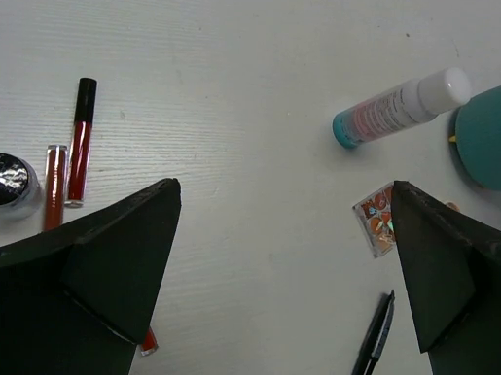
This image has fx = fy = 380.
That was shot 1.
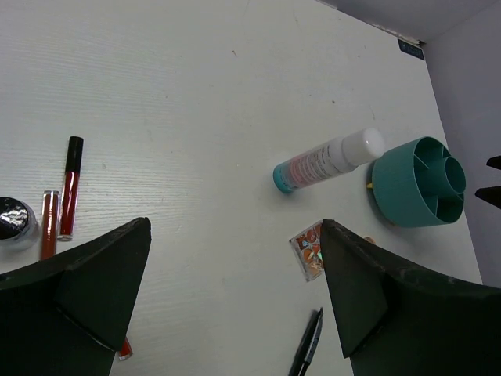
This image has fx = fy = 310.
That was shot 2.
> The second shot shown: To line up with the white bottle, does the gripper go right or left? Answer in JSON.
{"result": "right"}
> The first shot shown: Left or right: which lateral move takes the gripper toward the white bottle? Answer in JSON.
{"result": "right"}
